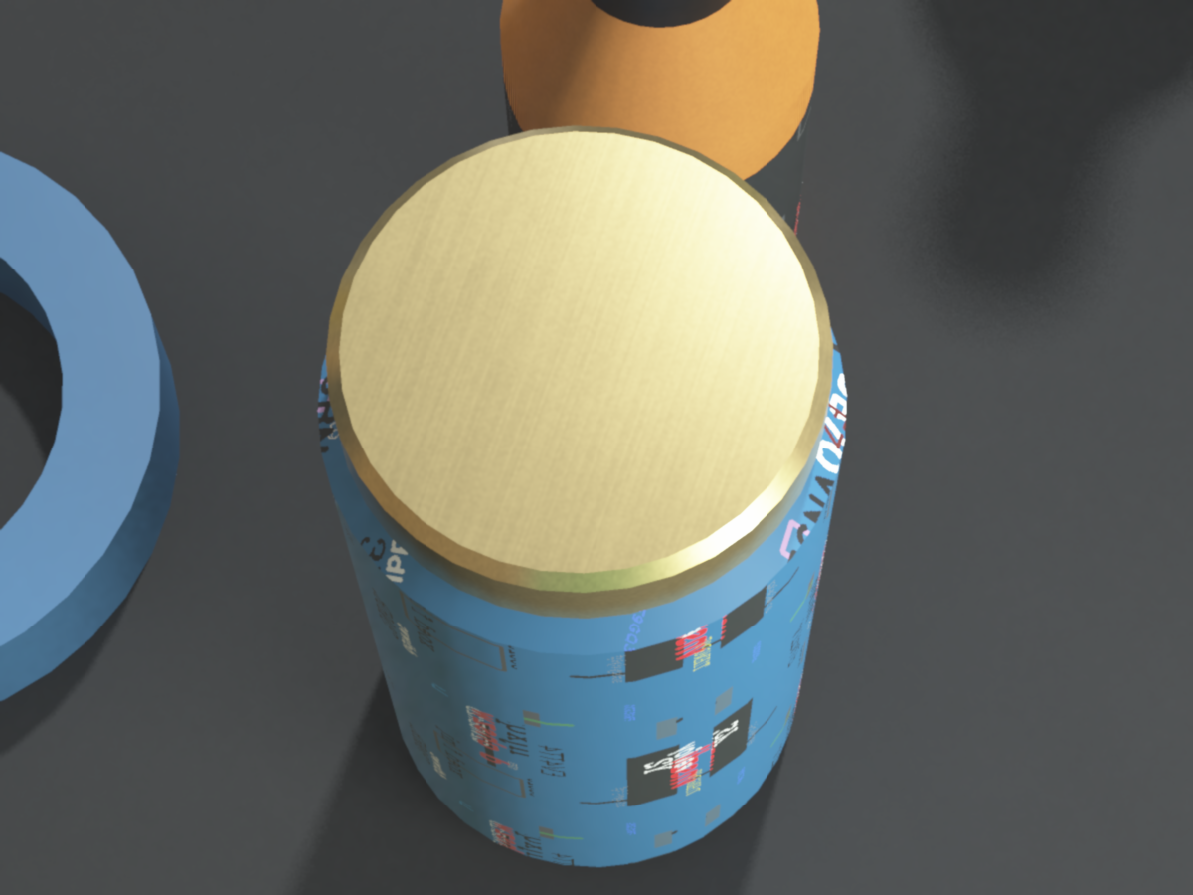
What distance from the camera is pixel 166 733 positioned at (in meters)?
0.52

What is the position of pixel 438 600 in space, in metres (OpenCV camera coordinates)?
(-0.022, 0.021, 0.391)

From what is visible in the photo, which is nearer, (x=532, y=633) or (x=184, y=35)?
(x=532, y=633)

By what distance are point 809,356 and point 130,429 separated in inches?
6.96

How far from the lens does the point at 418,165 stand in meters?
0.56

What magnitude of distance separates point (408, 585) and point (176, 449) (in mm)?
157

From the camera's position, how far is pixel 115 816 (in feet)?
1.70

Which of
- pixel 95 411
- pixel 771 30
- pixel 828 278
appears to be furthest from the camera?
pixel 828 278

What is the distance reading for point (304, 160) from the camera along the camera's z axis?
1.855ft

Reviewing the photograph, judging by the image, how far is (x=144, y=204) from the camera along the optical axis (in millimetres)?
562

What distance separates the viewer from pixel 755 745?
476 mm

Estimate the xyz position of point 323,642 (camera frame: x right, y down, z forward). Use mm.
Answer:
(-50, 36, 529)

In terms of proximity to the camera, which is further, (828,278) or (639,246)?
(828,278)

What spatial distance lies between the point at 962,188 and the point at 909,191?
0.01m

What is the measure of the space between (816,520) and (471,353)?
0.05 meters

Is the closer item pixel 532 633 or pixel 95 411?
pixel 532 633

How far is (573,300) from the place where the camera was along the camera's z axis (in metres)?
0.39

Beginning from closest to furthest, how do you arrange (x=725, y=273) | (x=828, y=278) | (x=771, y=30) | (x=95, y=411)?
(x=725, y=273)
(x=771, y=30)
(x=95, y=411)
(x=828, y=278)

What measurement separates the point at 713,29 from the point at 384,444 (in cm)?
10.8

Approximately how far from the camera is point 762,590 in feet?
1.29

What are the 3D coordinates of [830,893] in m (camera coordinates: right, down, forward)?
(0.042, 0.079, 0.510)

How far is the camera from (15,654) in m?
0.51

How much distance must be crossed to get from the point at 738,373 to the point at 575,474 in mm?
26
